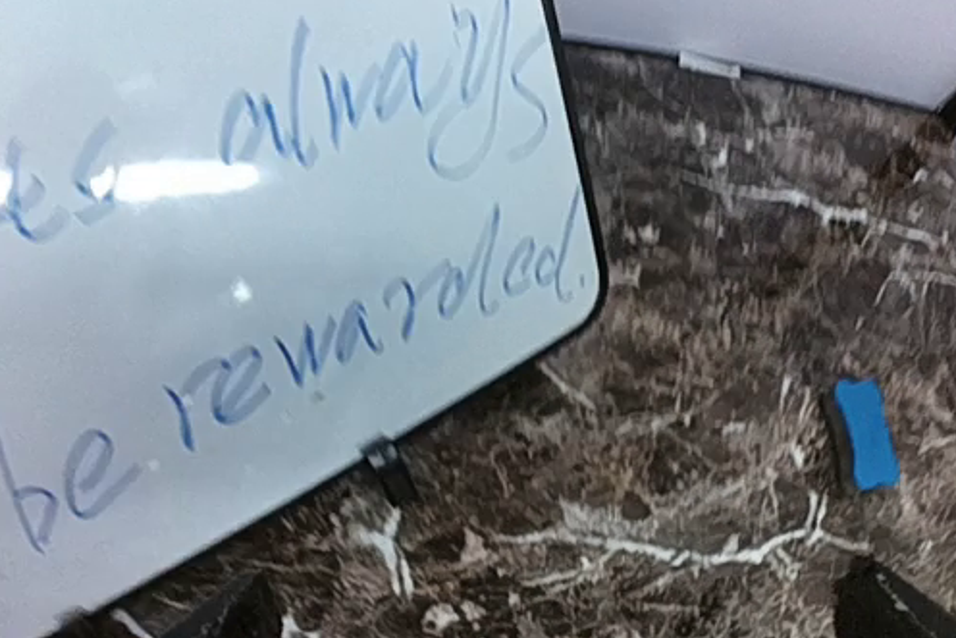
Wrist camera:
**Which side of the frame, left or right, is free of the blue eraser block near x=858, y=398?**
left

**If the left and right halves of the photo were swapped, would the blue eraser block near x=858, y=398 end up in the left half?**
yes

